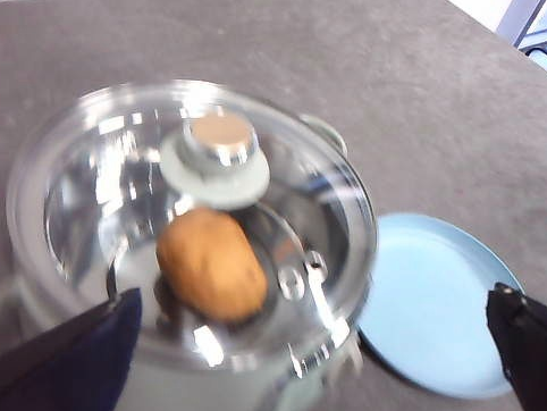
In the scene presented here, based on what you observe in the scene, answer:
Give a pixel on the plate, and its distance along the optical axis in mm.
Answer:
(434, 299), 517 mm

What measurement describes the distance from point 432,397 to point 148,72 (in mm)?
518

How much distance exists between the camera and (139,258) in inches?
17.22

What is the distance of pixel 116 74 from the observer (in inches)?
26.37

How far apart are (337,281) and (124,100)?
0.696 ft

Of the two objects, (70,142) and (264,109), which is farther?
(264,109)

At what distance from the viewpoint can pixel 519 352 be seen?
0.11 m

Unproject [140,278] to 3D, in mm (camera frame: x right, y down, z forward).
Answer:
(-107, 59, 431)

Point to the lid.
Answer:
(93, 186)

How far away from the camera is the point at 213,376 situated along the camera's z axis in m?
0.29

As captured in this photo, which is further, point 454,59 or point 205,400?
point 454,59

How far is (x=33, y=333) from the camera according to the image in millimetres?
312

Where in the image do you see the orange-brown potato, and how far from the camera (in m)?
(210, 263), 0.373 m

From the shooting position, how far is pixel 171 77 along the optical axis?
27.19 inches

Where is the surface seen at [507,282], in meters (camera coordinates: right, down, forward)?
(0.252, 0.083, 0.538)

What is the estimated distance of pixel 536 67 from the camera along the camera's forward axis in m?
0.97

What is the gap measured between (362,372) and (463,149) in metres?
0.41

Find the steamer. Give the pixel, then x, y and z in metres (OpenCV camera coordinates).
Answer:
(195, 409), at (-0.046, 0.123, 0.318)

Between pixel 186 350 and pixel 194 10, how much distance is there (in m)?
0.67

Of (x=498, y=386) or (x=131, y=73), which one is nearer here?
(x=498, y=386)

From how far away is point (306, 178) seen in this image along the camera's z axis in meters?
0.44
